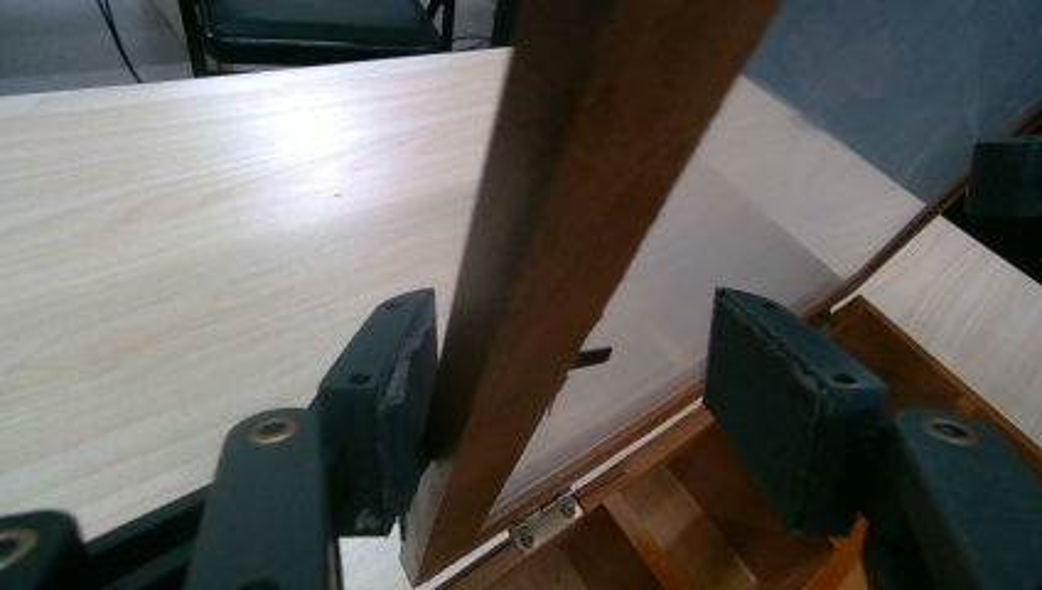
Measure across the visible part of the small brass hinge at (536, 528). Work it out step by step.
Physical size ~ 2.4 cm
Opposite edges: (514, 544), (577, 501)
Size in the image = sqrt((577 - 514)**2 + (544 - 501)**2) = 76 px
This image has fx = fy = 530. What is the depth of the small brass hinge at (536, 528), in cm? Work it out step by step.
Distance from the camera = focal length * physical size / size in the image = 530 * 2.4 / 76 = 16.7 cm
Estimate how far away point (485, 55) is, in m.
0.452
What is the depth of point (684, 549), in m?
0.218
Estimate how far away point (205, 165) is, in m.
0.289
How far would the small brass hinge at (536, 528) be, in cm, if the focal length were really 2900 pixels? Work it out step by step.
Distance from the camera = focal length * physical size / size in the image = 2900 * 2.4 / 76 = 91.6 cm
